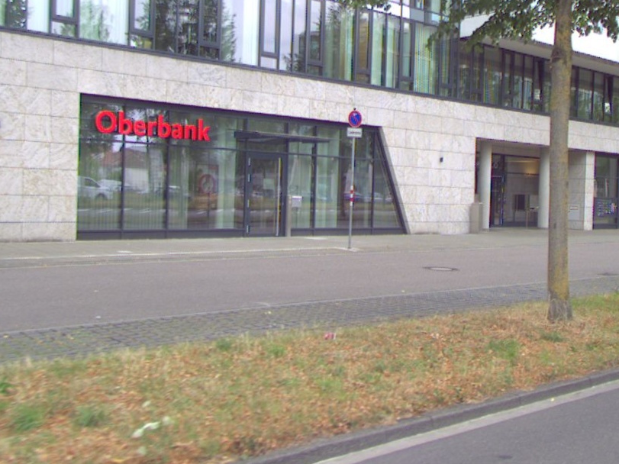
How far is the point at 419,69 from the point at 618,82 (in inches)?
635

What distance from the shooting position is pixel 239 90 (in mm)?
21130

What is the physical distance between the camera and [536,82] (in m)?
35.4

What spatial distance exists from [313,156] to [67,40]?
27.6 feet

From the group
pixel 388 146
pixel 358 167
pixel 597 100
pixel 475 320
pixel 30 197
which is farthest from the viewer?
pixel 597 100

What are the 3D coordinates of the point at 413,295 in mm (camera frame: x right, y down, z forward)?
(1565, 917, 11423)

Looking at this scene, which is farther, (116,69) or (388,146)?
(388,146)

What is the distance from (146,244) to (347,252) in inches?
187

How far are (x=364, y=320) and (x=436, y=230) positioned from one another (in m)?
18.5

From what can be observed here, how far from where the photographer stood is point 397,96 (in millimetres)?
25035

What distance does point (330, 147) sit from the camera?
79.6ft

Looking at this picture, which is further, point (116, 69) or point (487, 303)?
point (116, 69)

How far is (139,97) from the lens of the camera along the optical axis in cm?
1938

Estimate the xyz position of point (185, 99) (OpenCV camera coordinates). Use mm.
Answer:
(-3300, -3404, 20098)

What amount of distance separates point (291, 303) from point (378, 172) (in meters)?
15.7

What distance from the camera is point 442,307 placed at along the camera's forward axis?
31.1ft

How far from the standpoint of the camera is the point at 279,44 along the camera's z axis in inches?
872

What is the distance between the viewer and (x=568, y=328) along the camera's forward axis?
8142mm

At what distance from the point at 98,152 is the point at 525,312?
13.4 m

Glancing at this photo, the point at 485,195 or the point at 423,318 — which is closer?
the point at 423,318

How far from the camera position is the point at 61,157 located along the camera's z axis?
59.4ft

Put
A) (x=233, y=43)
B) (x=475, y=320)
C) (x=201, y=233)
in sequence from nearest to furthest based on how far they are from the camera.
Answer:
(x=475, y=320), (x=201, y=233), (x=233, y=43)

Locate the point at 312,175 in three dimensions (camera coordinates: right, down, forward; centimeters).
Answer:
(11, -172, 2367)
